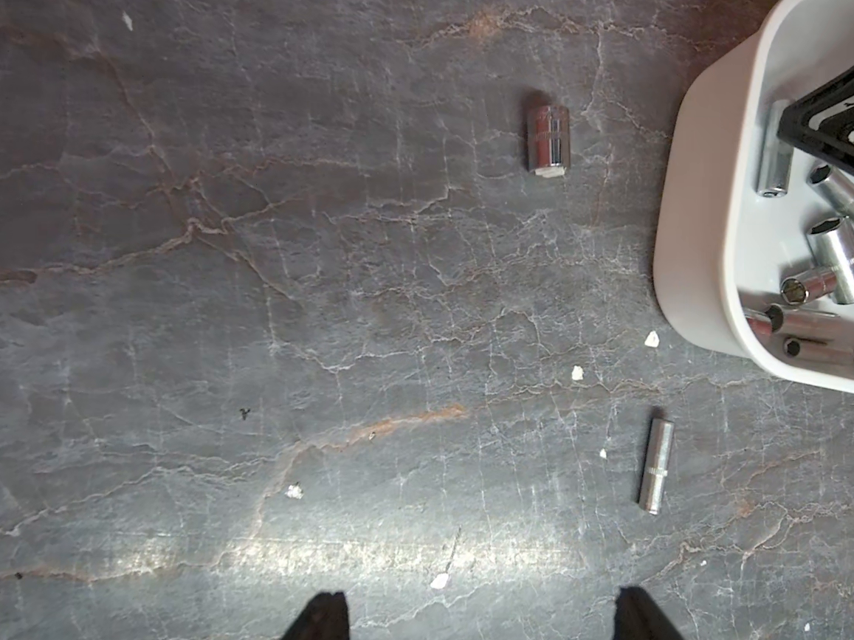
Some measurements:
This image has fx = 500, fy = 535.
(1) I want to touch the short socket at pixel <831, 235>. How should I move, in my own frame?
Solution: right: 202 millimetres; up: 6 millimetres; forward: 215 millimetres
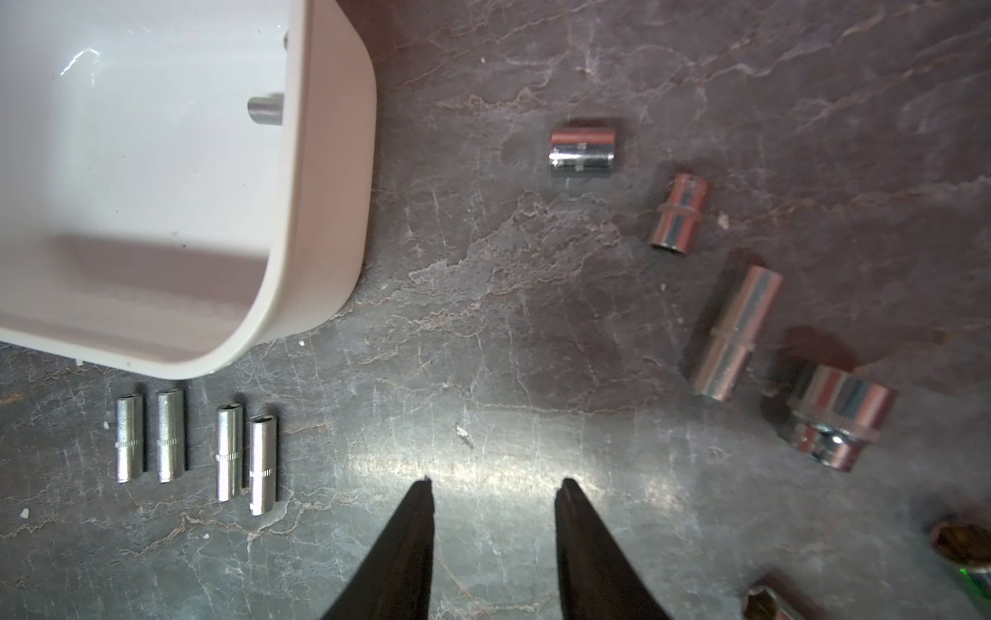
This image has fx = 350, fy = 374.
(2) I want to touch the upright-lying socket at pixel <734, 334>. How should I move, in my own frame?
Solution: right: 89 millimetres; up: 22 millimetres; forward: 48 millimetres
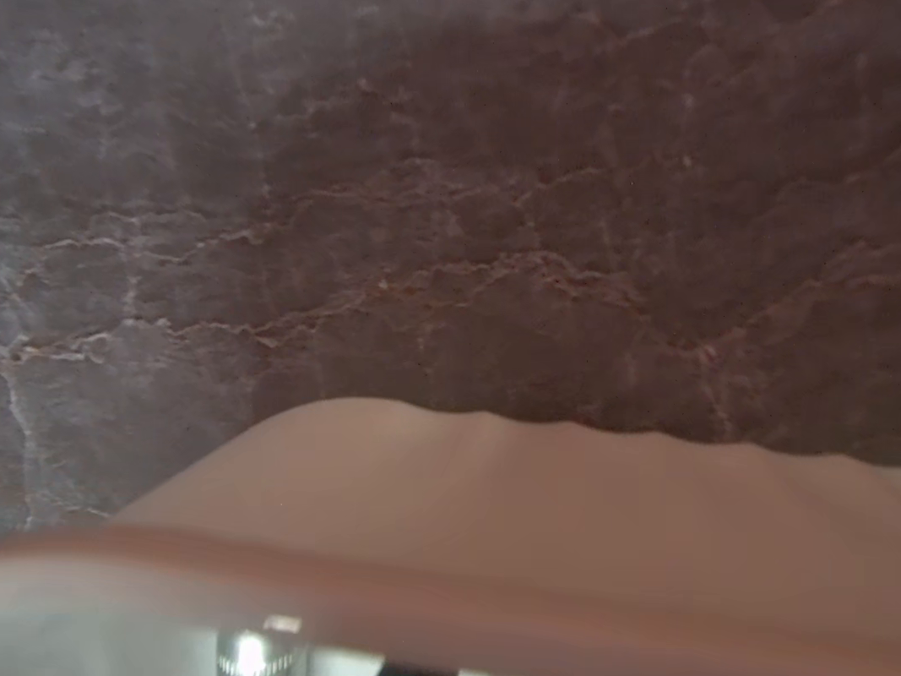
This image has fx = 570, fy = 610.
(3) I want to touch the long slim socket at pixel <257, 659>. How should I move, in my own frame?
Solution: left: 51 millimetres; down: 19 millimetres; forward: 6 millimetres
